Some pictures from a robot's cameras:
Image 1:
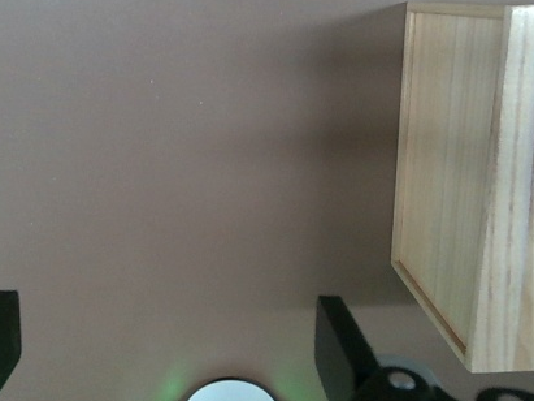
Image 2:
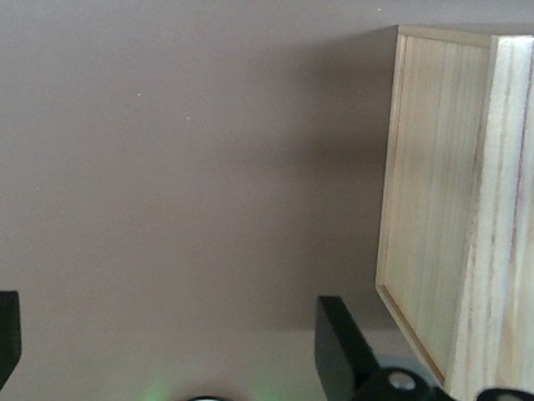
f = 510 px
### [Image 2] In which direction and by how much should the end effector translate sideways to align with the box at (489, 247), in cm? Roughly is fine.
right by 26

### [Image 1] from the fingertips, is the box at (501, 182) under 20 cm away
no

